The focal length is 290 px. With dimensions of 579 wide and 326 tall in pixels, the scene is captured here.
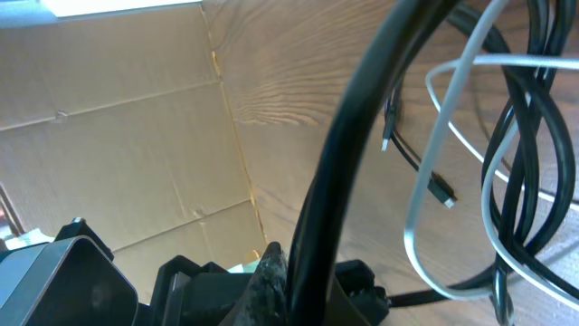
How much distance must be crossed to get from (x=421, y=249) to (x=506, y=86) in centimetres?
19.2

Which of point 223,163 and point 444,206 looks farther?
point 223,163

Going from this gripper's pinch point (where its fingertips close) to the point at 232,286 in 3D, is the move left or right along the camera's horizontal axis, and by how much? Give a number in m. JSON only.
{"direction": "left", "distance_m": 0.024}

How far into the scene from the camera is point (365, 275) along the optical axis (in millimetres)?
118

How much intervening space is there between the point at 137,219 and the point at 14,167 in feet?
1.002

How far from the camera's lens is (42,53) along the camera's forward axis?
0.702m

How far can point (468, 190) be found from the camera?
244 mm

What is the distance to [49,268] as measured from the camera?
87 mm

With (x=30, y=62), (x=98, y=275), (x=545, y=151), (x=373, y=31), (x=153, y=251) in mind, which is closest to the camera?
(x=98, y=275)

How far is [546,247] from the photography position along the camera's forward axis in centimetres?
20.1

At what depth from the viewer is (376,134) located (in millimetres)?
327

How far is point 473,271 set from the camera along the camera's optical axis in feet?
0.864

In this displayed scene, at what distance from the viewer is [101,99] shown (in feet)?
2.497

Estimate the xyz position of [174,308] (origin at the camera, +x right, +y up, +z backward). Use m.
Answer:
(-0.050, -0.065, -0.130)

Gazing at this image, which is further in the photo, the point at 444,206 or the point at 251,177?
the point at 251,177

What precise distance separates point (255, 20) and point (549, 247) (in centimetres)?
50.6

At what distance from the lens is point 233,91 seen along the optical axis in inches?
31.16

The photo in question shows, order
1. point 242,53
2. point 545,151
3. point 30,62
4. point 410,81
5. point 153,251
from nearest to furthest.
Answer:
point 545,151 < point 410,81 < point 242,53 < point 30,62 < point 153,251

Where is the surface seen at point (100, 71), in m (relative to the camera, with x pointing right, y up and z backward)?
(-0.481, 0.232, -0.753)

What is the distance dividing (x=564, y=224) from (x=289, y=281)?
0.215m

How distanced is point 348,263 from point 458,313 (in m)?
0.258

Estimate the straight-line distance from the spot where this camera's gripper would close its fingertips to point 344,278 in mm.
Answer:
35

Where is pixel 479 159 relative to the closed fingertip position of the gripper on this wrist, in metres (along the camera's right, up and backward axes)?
(0.149, 0.036, -0.131)

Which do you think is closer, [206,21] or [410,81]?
[410,81]

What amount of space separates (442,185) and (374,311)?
0.194 m

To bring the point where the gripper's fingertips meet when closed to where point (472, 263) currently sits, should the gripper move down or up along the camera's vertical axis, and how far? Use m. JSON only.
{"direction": "down", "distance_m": 0.056}

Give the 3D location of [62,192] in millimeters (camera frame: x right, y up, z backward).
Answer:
(-579, -80, -752)
